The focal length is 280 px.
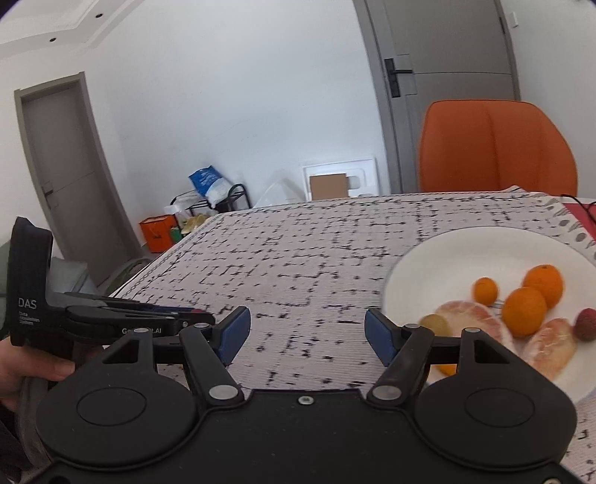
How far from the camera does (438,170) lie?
57.5 centimetres

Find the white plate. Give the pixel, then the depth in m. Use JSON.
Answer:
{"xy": [447, 242], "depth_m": 0.245}

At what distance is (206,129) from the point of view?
71.51 inches

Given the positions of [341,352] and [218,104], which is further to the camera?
[218,104]

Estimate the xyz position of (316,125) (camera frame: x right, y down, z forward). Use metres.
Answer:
(0.063, -0.740, 1.592)

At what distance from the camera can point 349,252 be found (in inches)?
13.04

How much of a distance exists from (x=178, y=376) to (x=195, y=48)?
83.17 inches

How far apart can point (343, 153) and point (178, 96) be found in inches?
52.20

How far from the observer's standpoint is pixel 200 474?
32 millimetres

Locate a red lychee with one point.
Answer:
(587, 330)

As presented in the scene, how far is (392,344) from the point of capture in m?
0.091

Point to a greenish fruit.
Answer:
(436, 324)

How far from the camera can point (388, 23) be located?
3.699 feet

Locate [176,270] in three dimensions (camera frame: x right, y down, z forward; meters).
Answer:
(-0.204, 0.038, 0.402)

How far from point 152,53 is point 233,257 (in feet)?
7.395

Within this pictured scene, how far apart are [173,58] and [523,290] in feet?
7.642

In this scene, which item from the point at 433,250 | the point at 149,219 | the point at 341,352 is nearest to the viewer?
the point at 341,352

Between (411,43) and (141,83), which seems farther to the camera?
(141,83)

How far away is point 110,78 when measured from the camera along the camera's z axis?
69.16 inches

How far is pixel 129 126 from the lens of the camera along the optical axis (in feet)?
6.465
